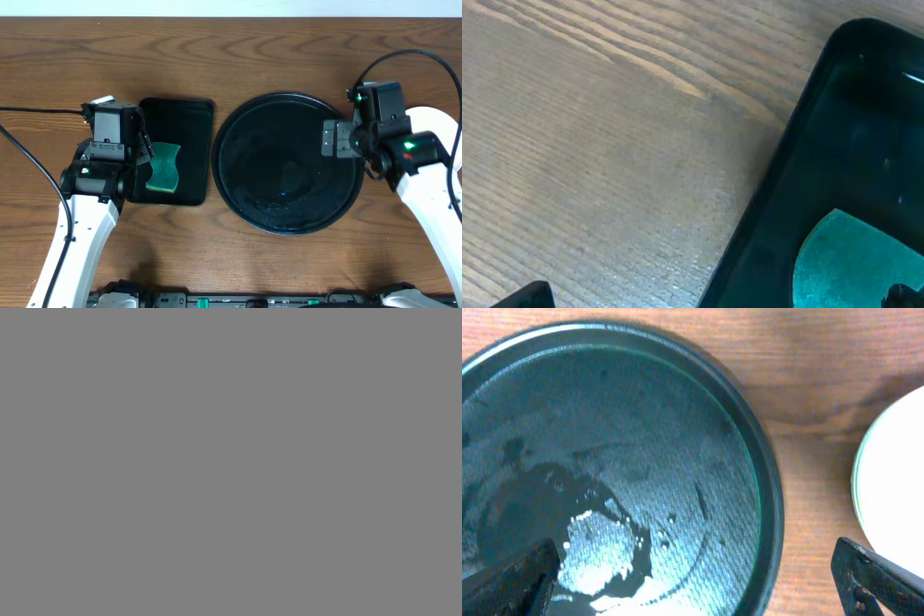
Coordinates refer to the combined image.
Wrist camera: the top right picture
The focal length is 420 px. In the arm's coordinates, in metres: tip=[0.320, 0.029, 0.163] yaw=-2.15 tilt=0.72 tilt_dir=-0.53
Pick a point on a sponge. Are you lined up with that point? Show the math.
Sponge: at (845, 300)
Spot straight below the gripper: (730, 284)
Error right in the image ≈ 0.063 m
Error up in the image ≈ -0.007 m
Image right, in the arm's axes = (cos(yaw), sin(yaw)) = (cos(-2.15), sin(-2.15)) = (-0.547, -0.837)
Image up, in the arm's axes = (-sin(yaw), cos(yaw)) = (0.837, -0.547)
Move = error right × image right + error up × image up = 0.063 × (-0.547, -0.837) + (-0.007) × (0.837, -0.547) = (-0.040, -0.049) m
New position = tip + move = (0.320, 0.029) + (-0.040, -0.049) = (0.280, -0.020) m
Distance to move = √((-0.040)² + (-0.049)²) = 0.063 m
Lined up (within 0.02 m)? 0.063 ≥ 0.02, so no
